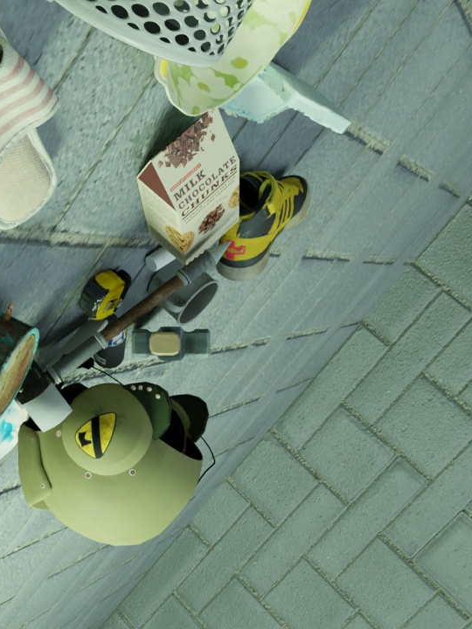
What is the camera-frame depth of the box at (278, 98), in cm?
91.5
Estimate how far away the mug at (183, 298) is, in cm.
114.4
